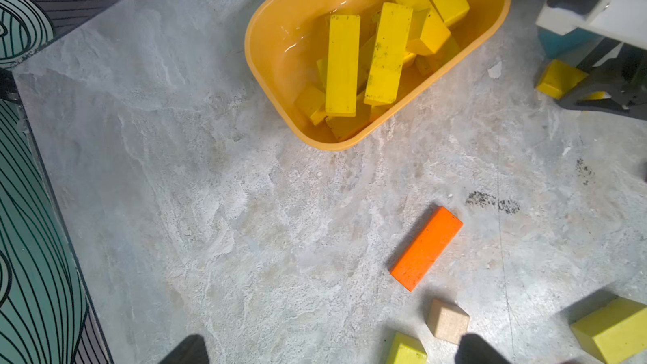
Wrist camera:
Operator: What move do the gripper fingers need, in their own frame, to reach the yellow brick near (407, 358)? Measure in centimetres.
Robot: Right by 7.5 centimeters / down by 17.4 centimeters / forward by 10.7 centimeters
Operator: Camera view: the orange bar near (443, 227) left or right of the gripper?
Robot: Right
Operator: Checking alignment with the short yellow block near (621, 329): does the arm go left or right?
Robot: Right
Operator: How far forward of the tool tip is the short yellow block near (621, 329), along the tool axis? Measure in centimetres.
Robot: 10.9 centimeters
Operator: Going 10 centimeters along the direction the fingers point: short of the orange bar still?
Robot: Yes
